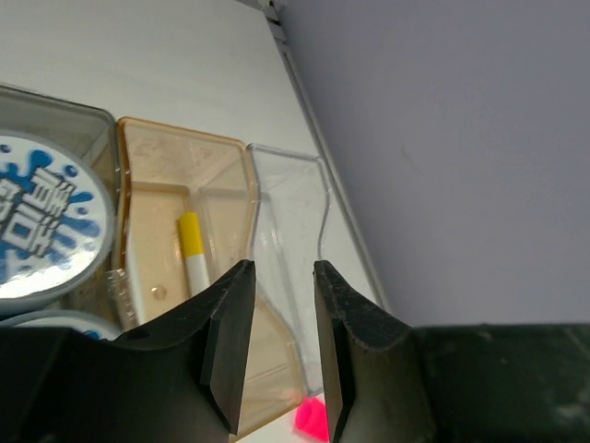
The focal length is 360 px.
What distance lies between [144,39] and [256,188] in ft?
0.544

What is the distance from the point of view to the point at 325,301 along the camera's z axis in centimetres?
9.9

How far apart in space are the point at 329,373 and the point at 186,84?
0.913ft

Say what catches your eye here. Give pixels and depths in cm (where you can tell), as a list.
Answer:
- clear tray (293, 208)
- yellow-capped pen (192, 247): 23.9 cm
- dark grey tray (88, 125): 15.7 cm
- amber tray (217, 175): 24.5 cm

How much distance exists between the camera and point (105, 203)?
145mm

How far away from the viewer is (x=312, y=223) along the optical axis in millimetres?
364

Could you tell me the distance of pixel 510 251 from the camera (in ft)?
1.208

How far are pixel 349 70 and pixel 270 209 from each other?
23.0 centimetres

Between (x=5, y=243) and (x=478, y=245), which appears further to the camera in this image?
(x=478, y=245)

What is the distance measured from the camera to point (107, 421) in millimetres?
45

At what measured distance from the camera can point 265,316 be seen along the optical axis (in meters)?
0.215

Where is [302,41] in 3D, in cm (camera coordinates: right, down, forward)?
(0.7, -24.5, 47.5)

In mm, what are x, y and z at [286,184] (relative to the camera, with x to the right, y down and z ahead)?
(-11, -42, 353)

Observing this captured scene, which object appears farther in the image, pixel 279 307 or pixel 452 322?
pixel 452 322

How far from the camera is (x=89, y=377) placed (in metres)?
0.041

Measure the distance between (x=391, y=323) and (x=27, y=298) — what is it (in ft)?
0.379

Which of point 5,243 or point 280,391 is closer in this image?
point 5,243

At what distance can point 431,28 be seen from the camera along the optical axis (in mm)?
377
